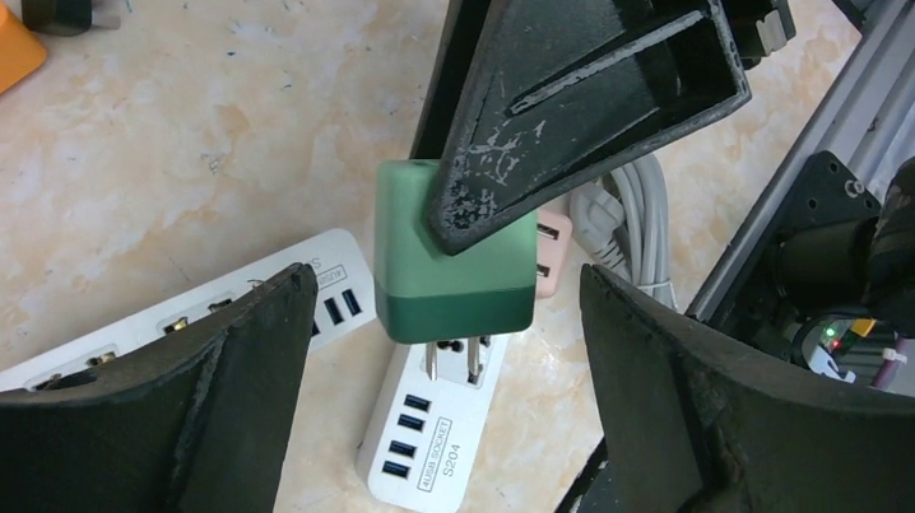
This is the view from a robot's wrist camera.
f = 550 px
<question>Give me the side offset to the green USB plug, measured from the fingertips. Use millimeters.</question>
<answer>right by 1</answer>
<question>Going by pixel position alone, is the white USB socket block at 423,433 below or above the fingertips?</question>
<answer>below</answer>
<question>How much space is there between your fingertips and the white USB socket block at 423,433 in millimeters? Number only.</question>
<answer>144</answer>
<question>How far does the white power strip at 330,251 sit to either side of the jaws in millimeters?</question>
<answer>left by 55</answer>
